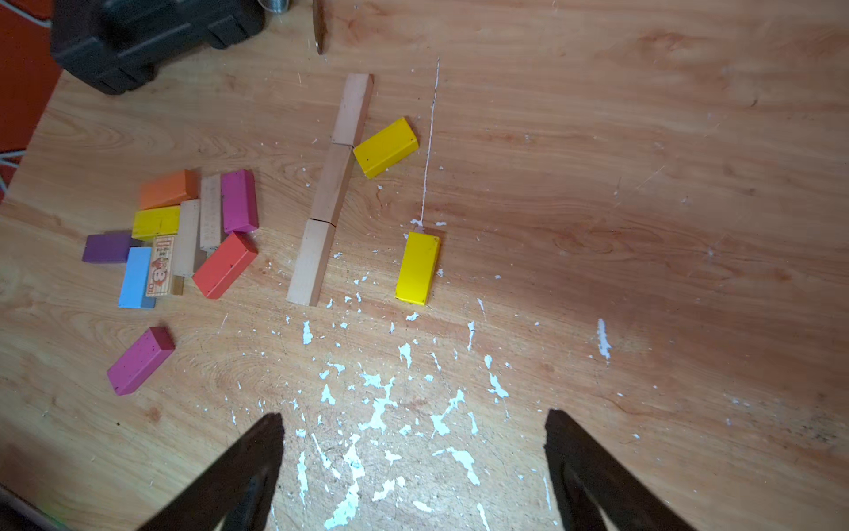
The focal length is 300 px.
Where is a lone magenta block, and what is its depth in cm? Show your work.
Pixel: (140, 361)
Edge pixels: (129, 348), (153, 371)
Apparent span = √((153 - 129)² + (371 - 348)²) = 33 px
Actual span ≈ 3.2 cm
Distance from the camera = focal length · actual span / apparent span = 300 · 3.2 / 33 = 29.1 cm
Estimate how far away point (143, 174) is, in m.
0.360
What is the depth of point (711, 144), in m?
0.250
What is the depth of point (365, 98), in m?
0.311
